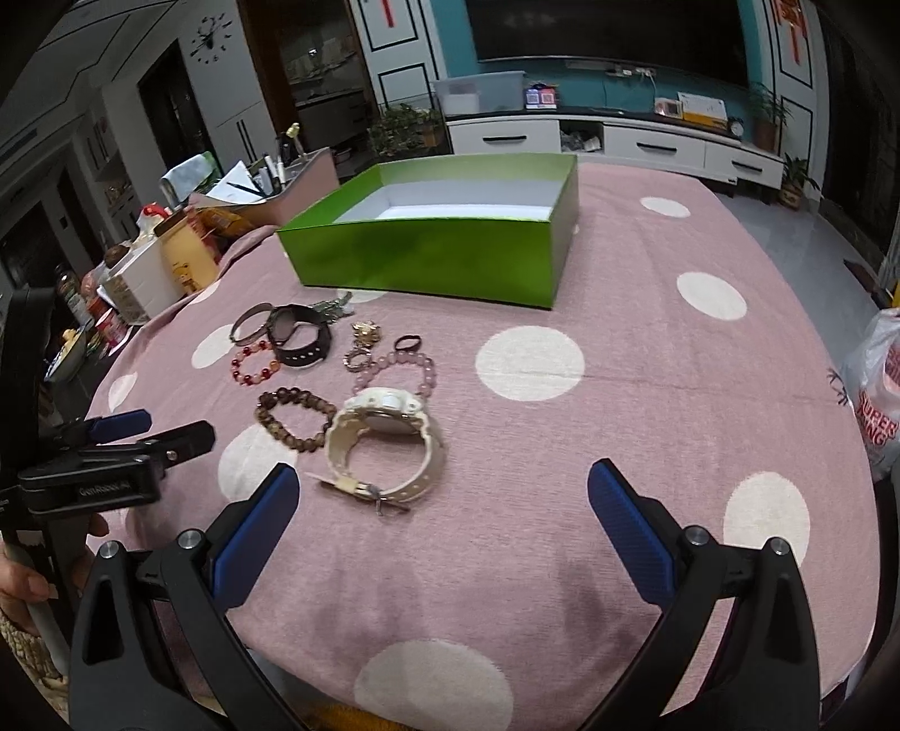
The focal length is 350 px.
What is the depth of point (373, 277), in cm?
31.3
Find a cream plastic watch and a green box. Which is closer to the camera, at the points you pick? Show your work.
Cream plastic watch: pixel (376, 409), depth ≈ 17.8 cm
Green box: pixel (479, 226), depth ≈ 22.7 cm
Comparison: 17.8 < 22.7
Closer to the camera: cream plastic watch
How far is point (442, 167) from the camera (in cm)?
40.0
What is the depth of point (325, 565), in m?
0.156
